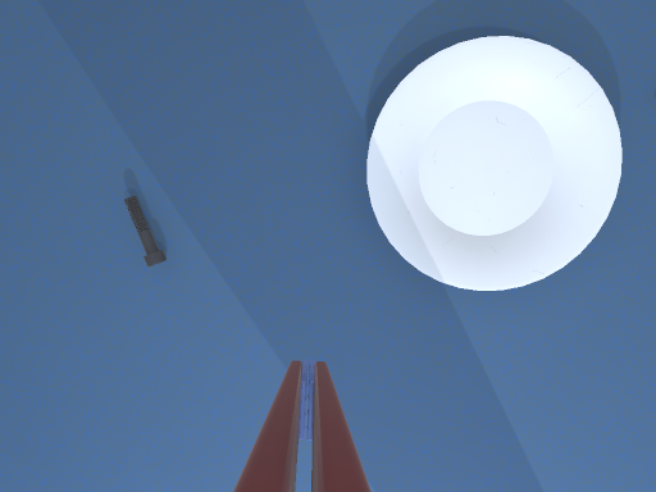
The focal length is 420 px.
The camera is separated from the plate at [493, 163] by twenty-five centimetres.
The distance of the plate at [493, 163] from the bolt at [145, 233] is about twenty-one centimetres.
The distance from the camera to pixel [482, 490] comes out to twenty-eight centimetres.
The 3D distance between pixel [299, 315] and pixel [320, 194] comes to eight centimetres.
